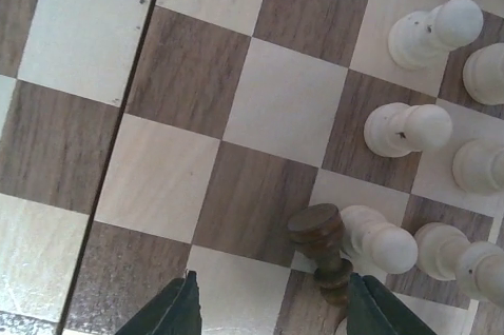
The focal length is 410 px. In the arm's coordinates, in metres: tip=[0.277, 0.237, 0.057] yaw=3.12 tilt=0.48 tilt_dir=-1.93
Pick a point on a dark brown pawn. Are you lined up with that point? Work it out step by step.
Dark brown pawn: pixel (314, 228)
Where the gripper would land: (260, 271)
Offset right in the image ≈ 0.013 m
Offset up in the image ≈ 0.014 m
Image right, in the arm's axes = (cos(yaw), sin(yaw)) = (cos(3.12), sin(3.12)) = (-1.000, 0.022)
Image up, in the arm's axes = (-sin(yaw), cos(yaw)) = (-0.022, -1.000)
Move = offset right × image right + offset up × image up = 0.013 × (-1.000, 0.022) + 0.014 × (-0.022, -1.000) = (-0.013, -0.014) m
Target = tip + move = (0.277, 0.237) + (-0.013, -0.014) = (0.264, 0.223) m
Distance to move = √((-0.013)² + (-0.014)²) = 0.019 m
Lined up (within 0.02 m)? 0.019 < 0.02, so yes
